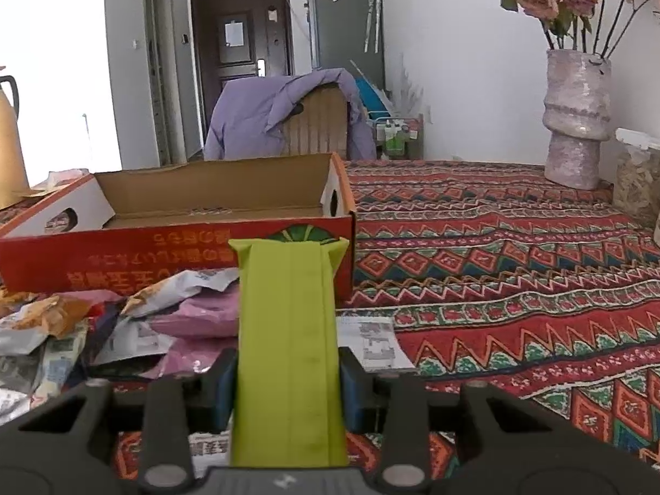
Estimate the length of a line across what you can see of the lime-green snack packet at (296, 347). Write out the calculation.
Physical span ≈ 3.1 cm
Opposite edges: (238, 347), (337, 347)
Span in pixels = 337 − 238 = 99 px
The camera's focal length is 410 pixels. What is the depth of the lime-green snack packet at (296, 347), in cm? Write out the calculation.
Distance = focal length × physical span / span in pixels = 410 × 3.1 / 99 = 12.8 cm
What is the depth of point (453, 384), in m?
0.218
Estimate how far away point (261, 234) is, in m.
0.287
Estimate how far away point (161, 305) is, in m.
0.248
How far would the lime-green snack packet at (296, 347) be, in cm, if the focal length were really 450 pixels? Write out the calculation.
Distance = focal length × physical span / span in pixels = 450 × 3.1 / 99 = 14.1 cm
